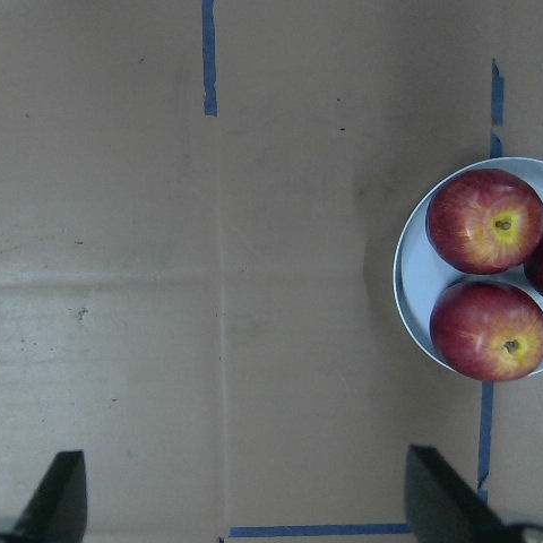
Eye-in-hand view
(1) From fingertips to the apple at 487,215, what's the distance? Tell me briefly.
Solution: Estimated at 0.300 meters.
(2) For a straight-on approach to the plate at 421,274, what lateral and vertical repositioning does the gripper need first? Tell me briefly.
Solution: 0.167 meters right and 0.028 meters up in the gripper's frame.
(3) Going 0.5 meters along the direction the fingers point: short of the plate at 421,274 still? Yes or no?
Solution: No
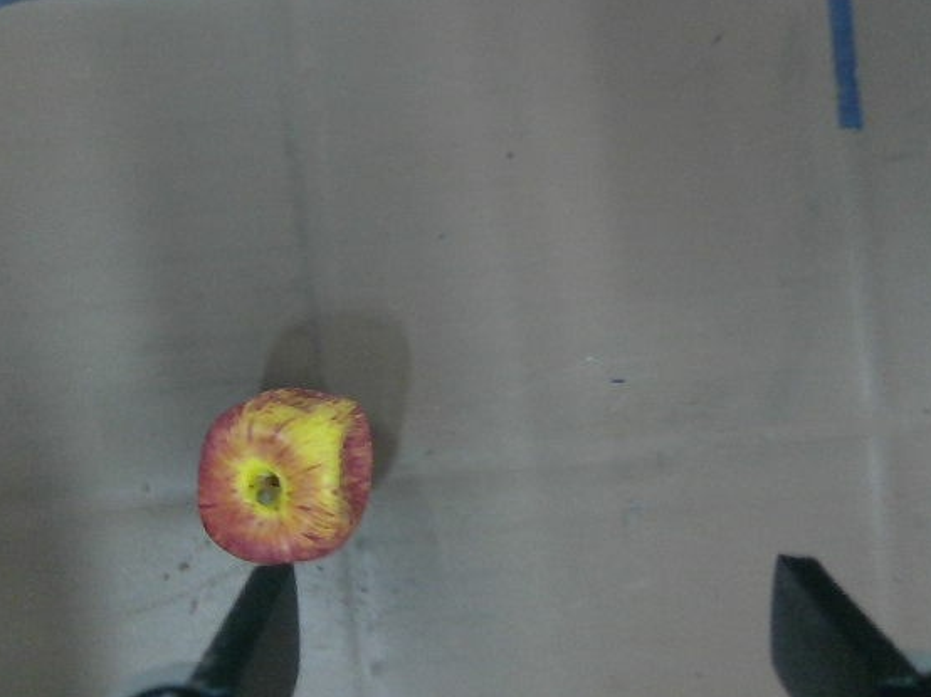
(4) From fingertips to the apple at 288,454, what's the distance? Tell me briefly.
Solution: Estimated at 0.154 meters.
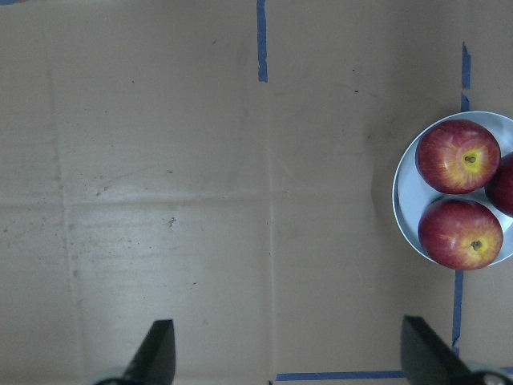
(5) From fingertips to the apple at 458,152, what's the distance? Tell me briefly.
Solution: Estimated at 0.300 meters.
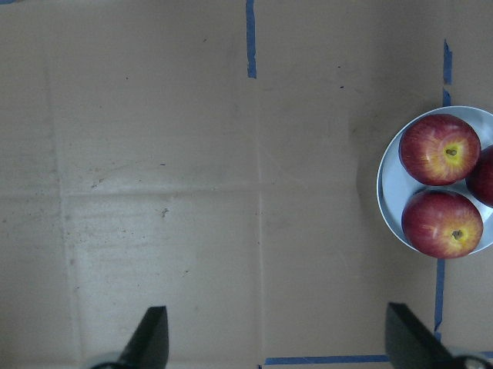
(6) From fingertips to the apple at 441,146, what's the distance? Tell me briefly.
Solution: Estimated at 0.300 meters.
